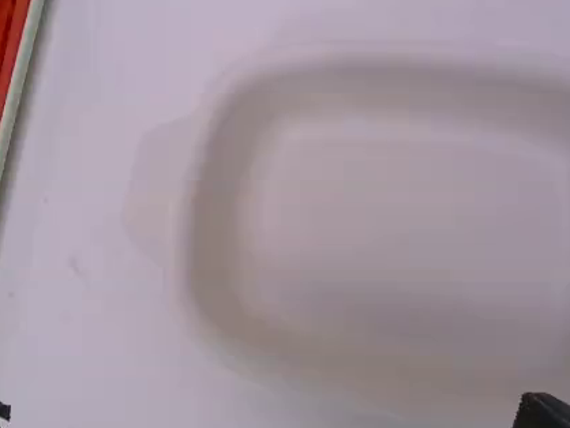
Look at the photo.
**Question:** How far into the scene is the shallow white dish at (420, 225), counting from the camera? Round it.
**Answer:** I'd say 25 centimeters.

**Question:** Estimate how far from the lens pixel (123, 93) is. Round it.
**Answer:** That's 29 centimeters.

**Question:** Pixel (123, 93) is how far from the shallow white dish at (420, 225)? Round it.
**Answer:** It's about 17 centimeters.

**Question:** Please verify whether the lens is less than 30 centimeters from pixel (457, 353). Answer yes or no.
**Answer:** yes

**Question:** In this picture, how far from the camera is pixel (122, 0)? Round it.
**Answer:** That's 30 centimeters.

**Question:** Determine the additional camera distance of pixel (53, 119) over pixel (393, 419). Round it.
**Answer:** Pixel (53, 119) is farther by 6 centimeters.

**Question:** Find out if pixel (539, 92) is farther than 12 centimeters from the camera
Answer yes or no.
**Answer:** yes

